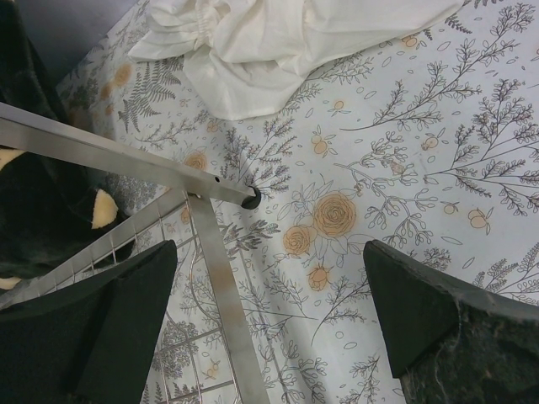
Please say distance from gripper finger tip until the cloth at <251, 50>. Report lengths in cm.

Looks like 25 centimeters.

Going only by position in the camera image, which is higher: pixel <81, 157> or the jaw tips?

Pixel <81, 157> is higher in the camera image.

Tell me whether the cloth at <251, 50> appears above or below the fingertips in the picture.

In the picture, the cloth at <251, 50> is above the fingertips.

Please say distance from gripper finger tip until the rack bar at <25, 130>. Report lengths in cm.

Looks like 13 centimeters.

